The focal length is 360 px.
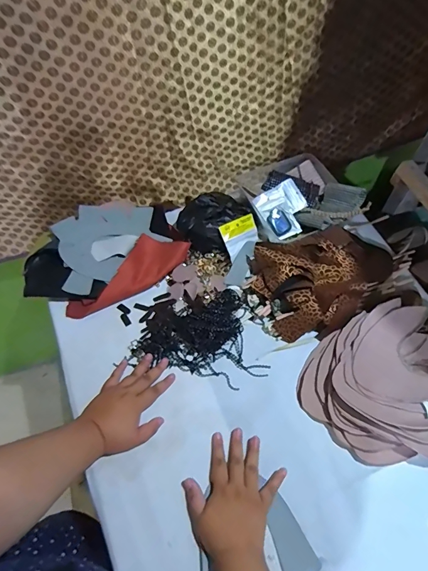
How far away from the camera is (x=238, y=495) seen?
1.685 feet

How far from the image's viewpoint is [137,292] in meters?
0.703

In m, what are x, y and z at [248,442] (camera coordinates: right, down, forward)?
(0.055, 0.248, 0.568)

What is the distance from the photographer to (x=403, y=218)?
3.145 feet

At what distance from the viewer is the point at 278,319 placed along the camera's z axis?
0.658 meters

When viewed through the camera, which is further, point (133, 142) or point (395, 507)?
point (133, 142)

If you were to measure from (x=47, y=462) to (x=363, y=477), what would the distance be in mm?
456

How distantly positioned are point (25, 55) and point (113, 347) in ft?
1.584

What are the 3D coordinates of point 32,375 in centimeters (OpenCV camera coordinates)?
(-72.1, 35.7, 142.3)

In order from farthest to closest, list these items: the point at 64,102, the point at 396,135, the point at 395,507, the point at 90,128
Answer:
the point at 396,135 → the point at 90,128 → the point at 64,102 → the point at 395,507

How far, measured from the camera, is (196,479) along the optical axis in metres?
0.552

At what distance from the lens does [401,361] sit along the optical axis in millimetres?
594

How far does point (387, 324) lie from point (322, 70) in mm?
519

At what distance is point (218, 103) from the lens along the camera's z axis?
715 mm

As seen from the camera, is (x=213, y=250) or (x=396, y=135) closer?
(x=213, y=250)

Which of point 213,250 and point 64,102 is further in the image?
point 213,250

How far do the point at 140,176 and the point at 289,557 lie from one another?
748mm

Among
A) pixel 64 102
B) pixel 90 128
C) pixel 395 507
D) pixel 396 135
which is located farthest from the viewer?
pixel 396 135

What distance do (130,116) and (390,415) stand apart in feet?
2.228

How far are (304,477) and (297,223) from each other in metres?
0.466

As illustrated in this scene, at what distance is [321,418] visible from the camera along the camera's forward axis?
0.586 meters

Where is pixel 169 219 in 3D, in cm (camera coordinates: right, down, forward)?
(-9.8, -14.6, 79.2)

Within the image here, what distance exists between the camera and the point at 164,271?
705 mm
